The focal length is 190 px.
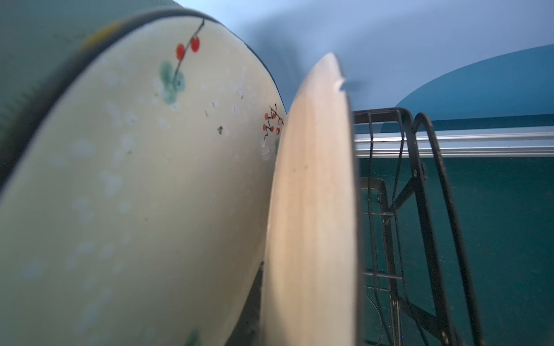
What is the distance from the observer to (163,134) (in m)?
0.070

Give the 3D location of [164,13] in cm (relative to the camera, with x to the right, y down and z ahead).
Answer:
(-3.8, -4.5, 6.5)

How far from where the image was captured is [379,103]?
1.024ft

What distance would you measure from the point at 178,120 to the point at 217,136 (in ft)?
0.080

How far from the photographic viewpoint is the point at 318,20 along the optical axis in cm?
21.5

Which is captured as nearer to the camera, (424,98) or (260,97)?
(260,97)

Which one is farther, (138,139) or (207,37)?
(207,37)

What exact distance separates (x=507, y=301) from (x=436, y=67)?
30.8 cm

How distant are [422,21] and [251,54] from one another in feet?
0.658

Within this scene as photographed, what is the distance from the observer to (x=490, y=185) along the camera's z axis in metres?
0.312

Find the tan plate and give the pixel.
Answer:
[312, 210]

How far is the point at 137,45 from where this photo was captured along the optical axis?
0.185 ft

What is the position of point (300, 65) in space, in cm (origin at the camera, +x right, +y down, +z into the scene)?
(3.1, -12.0, 26.8)

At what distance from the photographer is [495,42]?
0.211 metres

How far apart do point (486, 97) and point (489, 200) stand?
0.151m

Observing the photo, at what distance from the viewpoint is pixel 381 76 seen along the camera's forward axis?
0.879 ft

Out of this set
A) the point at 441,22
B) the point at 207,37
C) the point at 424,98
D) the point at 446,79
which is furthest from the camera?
the point at 424,98

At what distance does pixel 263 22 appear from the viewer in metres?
0.225
